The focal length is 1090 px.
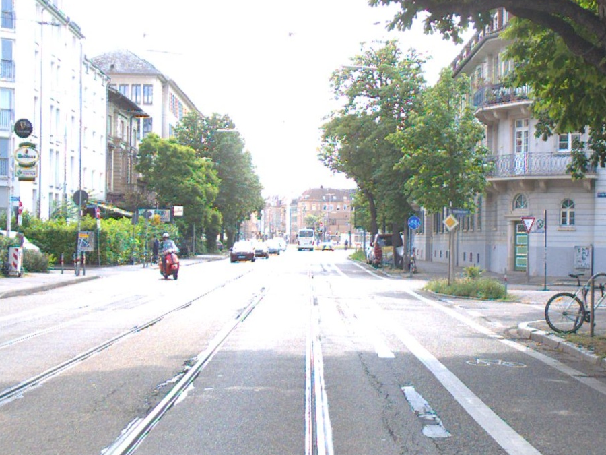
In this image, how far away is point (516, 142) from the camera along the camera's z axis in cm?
5227

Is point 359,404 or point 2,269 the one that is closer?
point 359,404

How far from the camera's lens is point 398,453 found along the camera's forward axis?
26.3ft

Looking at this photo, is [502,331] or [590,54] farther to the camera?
[502,331]

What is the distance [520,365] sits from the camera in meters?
14.2

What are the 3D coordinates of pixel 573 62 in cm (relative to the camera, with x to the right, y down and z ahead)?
(460, -268, 1840)

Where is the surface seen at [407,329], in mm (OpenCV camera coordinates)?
(1891, 1754, 19541)

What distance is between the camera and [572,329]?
60.8 ft

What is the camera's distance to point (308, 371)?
12835mm

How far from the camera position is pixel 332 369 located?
13.3 meters

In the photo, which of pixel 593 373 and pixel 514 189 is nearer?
pixel 593 373

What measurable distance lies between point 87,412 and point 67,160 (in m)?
67.8

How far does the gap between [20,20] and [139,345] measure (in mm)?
51310

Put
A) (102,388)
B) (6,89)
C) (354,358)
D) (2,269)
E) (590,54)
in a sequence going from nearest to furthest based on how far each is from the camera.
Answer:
(102,388)
(354,358)
(590,54)
(2,269)
(6,89)

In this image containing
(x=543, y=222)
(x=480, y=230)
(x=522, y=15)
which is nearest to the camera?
(x=522, y=15)

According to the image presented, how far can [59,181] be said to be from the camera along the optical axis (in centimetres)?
7338

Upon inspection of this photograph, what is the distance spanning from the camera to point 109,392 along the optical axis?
1090 cm

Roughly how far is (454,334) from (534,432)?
10.0 metres

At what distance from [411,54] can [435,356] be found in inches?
1896

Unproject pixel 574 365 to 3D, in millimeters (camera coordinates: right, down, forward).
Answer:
(3597, 1748, 14316)

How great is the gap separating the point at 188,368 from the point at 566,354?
19.4ft

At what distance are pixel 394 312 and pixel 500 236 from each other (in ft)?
95.5

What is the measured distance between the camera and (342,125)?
60298mm
